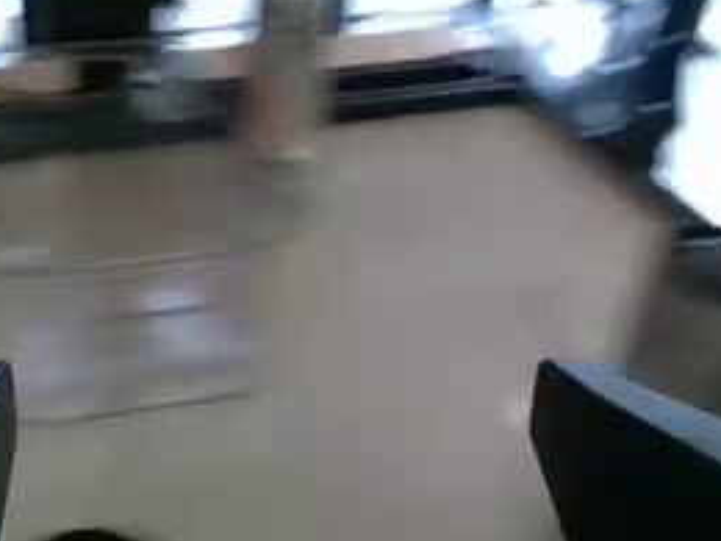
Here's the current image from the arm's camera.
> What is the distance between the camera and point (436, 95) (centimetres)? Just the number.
80.5
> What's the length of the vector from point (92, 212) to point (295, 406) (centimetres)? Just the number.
22.5
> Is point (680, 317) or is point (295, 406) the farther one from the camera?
point (295, 406)
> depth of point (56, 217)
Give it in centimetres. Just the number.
60.0
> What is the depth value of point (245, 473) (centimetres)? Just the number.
44.5
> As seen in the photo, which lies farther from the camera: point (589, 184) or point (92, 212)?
point (589, 184)
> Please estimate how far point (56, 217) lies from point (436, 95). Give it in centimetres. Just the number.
36.1
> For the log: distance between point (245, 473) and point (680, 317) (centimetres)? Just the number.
20.9
